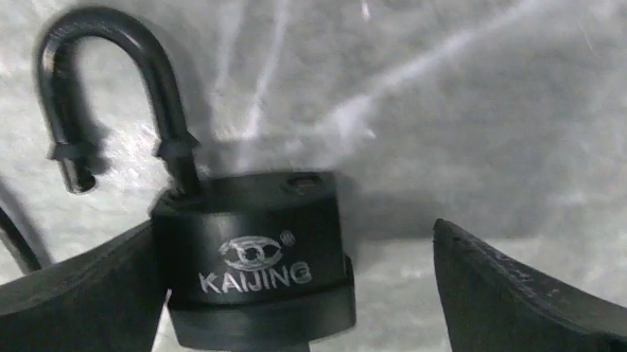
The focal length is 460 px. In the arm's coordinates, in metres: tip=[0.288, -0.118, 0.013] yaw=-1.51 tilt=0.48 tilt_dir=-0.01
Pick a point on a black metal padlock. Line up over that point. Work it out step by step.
Black metal padlock: pixel (257, 266)
Going straight down, the gripper lands at: (304, 227)
Error right in the picture: about -0.013 m
Error up in the picture: about 0.002 m
Picture right, in the arm's axes = (cos(yaw), sin(yaw)) = (cos(-1.51), sin(-1.51)) = (0.061, -0.998)
Picture up, in the arm's axes = (-sin(yaw), cos(yaw)) = (0.998, 0.061)
Move = error right * picture right + error up * picture up = -0.013 * (0.061, -0.998) + 0.002 * (0.998, 0.061) = (0.001, 0.013) m
New position = tip + move = (0.288, -0.118) + (0.001, 0.013) = (0.289, -0.105) m
Distance to move = sqrt(0.001^2 + 0.013^2) = 0.013 m
Already lined up (within 0.02 m)? 0.013 < 0.02, so yes
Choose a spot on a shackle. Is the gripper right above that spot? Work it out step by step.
Shackle: pixel (104, 22)
Going straight down, the gripper lands at: (304, 227)
Error right in the picture: about -0.052 m
Error up in the picture: about 0.063 m
Picture right, in the arm's axes = (cos(yaw), sin(yaw)) = (cos(-1.51), sin(-1.51)) = (0.061, -0.998)
Picture up, in the arm's axes = (-sin(yaw), cos(yaw)) = (0.998, 0.061)
Move = error right * picture right + error up * picture up = -0.052 * (0.061, -0.998) + 0.063 * (0.998, 0.061) = (0.060, 0.056) m
New position = tip + move = (0.288, -0.118) + (0.060, 0.056) = (0.348, -0.062) m
Distance to move = sqrt(0.060^2 + 0.056^2) = 0.082 m
Lined up (within 0.02 m)? 0.082 >= 0.02, so no
